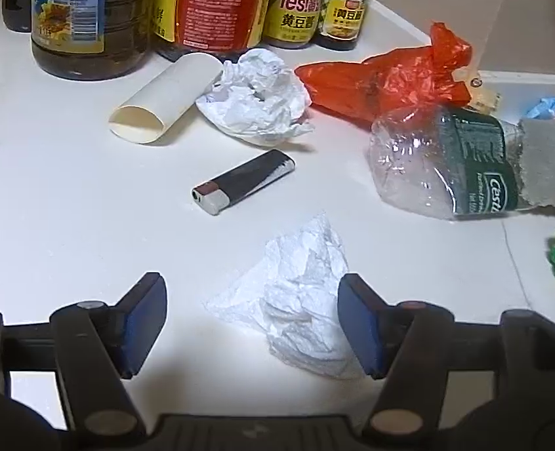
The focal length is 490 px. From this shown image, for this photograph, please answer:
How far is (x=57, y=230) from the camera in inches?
10.56

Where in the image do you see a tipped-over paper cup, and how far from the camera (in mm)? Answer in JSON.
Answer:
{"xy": [165, 110], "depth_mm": 332}

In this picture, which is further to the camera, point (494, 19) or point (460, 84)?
point (494, 19)

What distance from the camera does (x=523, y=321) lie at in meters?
0.092

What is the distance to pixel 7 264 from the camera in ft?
0.791

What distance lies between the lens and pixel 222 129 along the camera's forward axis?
14.28 inches

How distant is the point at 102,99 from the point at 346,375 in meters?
0.288

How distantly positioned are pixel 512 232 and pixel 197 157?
252 mm

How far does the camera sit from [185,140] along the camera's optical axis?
14.10 inches

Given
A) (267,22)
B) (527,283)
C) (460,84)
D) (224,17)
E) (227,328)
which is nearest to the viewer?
(227,328)

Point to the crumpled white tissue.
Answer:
[304, 299]

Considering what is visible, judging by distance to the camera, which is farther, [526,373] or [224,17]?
[224,17]

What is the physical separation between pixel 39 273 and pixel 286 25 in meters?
0.378

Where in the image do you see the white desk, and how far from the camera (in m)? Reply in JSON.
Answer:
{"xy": [18, 208], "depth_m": 0.271}

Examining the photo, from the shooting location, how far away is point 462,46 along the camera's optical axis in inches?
13.97

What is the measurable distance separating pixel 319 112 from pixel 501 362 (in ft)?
1.206

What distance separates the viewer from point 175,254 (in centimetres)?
27.7

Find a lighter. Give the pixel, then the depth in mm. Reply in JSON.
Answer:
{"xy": [243, 181], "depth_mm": 326}

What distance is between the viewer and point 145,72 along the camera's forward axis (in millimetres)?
422

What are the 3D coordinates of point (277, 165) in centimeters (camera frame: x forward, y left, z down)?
(34.6, 0.0, -4.2)

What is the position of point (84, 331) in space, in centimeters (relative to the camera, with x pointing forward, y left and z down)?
(9.0, 3.8, 2.2)
